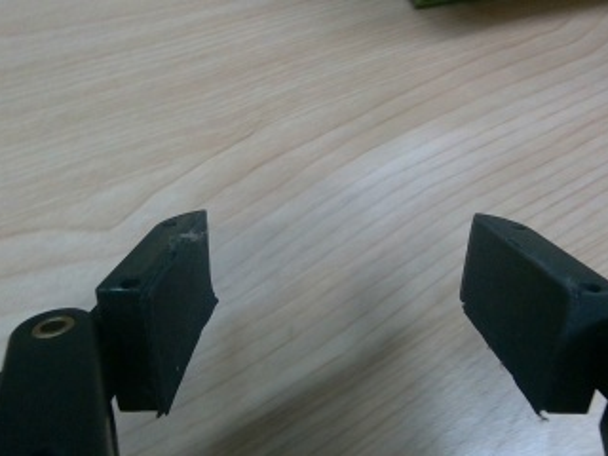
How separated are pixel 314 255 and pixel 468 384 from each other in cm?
6.2

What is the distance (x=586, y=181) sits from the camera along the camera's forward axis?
158mm

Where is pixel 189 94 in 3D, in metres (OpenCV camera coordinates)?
(-0.049, -0.057, 0.175)

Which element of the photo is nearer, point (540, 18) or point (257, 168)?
point (257, 168)

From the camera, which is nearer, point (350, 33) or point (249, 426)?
point (249, 426)

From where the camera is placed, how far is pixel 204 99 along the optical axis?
0.174 meters

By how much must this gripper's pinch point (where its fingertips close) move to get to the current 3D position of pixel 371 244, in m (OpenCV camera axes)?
(0.015, -0.002, 0.031)

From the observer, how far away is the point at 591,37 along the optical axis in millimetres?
194

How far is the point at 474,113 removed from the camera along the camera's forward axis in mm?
174

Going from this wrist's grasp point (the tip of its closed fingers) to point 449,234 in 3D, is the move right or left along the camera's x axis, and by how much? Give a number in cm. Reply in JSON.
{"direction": "right", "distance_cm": 4.3}

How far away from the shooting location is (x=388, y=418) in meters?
0.119

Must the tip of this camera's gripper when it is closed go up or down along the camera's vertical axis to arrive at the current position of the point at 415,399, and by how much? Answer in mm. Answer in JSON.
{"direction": "down", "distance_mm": 43}

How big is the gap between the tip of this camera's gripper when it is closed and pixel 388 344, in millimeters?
37

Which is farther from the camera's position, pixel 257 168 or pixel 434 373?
pixel 257 168

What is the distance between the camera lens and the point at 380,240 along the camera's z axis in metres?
0.146

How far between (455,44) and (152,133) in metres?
0.142

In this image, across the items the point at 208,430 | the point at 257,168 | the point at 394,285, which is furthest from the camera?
the point at 257,168

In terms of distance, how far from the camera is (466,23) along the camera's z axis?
19.7 cm

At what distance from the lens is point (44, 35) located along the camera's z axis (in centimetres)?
18.7

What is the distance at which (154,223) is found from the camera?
146 mm

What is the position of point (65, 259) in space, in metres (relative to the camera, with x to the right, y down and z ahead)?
(-0.081, 0.011, 0.138)

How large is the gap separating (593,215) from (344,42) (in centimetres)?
12.6

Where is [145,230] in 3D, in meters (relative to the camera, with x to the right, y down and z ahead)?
(-0.056, 0.001, 0.144)

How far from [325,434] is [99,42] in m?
0.188

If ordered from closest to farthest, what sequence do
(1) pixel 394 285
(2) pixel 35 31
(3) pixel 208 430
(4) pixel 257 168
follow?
(3) pixel 208 430, (1) pixel 394 285, (4) pixel 257 168, (2) pixel 35 31

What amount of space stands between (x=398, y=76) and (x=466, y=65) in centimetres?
3.3

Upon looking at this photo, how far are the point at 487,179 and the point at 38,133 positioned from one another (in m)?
0.177
